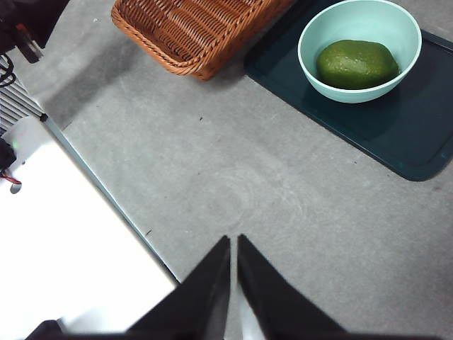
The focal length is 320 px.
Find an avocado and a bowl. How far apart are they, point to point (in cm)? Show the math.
Avocado: at (355, 64), depth ≈ 32.7 cm
Bowl: at (318, 36), depth ≈ 36.4 cm
Offset across the image ≈ 5.1 cm
Depth offset = 36.4 - 32.7 = 3.7 cm
Total distance = √(offset across the image² + depth offset²) = √(5.1² + 3.7²) = 6.3 cm
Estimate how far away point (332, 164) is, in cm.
35.1
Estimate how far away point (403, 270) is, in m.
0.299
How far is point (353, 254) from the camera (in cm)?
31.4
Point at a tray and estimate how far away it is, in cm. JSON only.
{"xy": [396, 127], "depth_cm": 34.5}
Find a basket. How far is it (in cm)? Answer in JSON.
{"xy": [192, 29], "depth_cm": 46.7}
